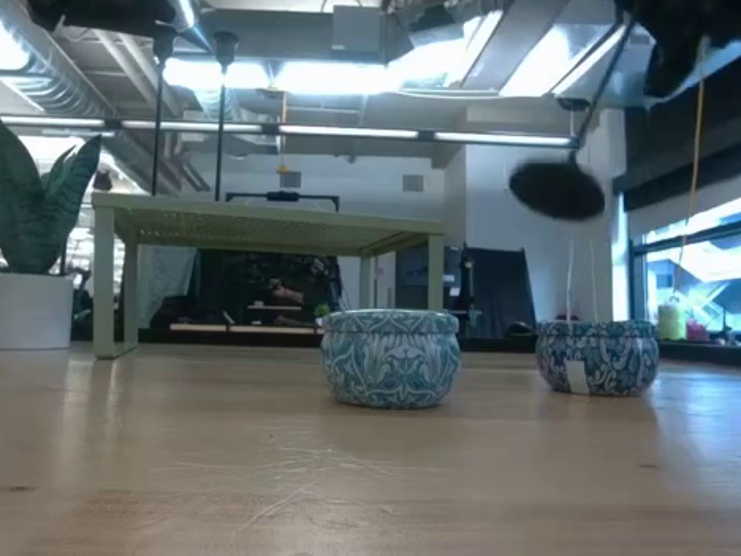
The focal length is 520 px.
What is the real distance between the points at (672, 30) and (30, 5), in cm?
53.4
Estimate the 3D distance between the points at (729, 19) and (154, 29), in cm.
47.5
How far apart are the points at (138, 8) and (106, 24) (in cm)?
5.9
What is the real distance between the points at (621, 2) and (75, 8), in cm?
45.5
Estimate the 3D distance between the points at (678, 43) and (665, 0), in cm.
4.0
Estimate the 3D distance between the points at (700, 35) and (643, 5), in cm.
5.3
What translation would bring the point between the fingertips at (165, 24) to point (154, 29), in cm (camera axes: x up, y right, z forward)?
0.3, -1.5, 1.5
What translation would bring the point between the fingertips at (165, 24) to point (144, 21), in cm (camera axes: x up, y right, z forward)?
0.8, -2.1, 1.0
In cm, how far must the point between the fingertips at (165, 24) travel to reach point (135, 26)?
3.0
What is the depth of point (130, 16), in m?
0.448
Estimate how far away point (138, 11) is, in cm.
40.4
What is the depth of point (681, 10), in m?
0.425
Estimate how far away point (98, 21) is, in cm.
43.9
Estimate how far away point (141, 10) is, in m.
0.403
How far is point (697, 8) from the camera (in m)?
0.426
